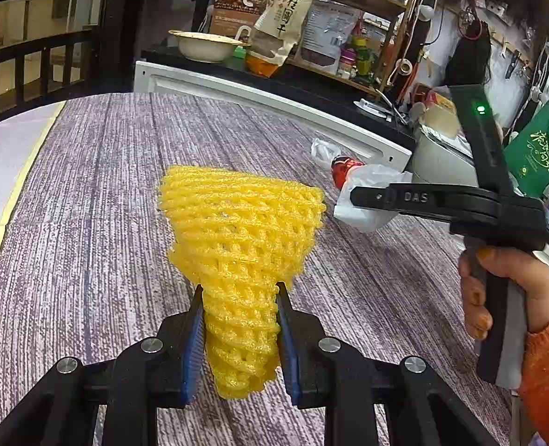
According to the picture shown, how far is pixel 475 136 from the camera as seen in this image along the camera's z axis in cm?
16.4

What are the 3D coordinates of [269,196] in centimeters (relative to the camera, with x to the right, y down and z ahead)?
(-0.2, -1.1, 11.9)

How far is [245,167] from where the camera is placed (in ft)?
1.150

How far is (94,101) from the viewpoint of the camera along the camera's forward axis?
39.4 cm

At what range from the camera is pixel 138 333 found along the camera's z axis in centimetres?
15.8

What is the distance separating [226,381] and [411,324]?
0.206m

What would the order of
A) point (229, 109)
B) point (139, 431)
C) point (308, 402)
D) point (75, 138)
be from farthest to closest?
point (229, 109), point (75, 138), point (308, 402), point (139, 431)

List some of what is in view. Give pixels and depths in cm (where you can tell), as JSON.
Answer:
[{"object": "white cabinet", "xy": [264, 93], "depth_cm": 64.6}, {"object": "purple-grey striped table", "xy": [92, 233], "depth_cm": 20.3}, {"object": "bowl", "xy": [206, 44], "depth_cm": 60.7}, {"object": "yellow foam net sleeve", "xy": [241, 247]}, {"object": "bag", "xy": [361, 216], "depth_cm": 26.3}]

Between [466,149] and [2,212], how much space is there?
0.867 meters

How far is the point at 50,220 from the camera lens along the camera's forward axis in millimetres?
194

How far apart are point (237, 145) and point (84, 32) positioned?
3.981 feet

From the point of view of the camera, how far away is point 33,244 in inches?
6.71

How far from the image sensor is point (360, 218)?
264 mm

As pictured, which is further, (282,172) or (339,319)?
(282,172)

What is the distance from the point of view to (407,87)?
81.9 cm

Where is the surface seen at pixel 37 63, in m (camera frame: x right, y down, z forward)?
(-1.017, -0.717, 0.778)

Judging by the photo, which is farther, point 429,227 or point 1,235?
point 429,227

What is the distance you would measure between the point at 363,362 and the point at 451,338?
9.36 inches
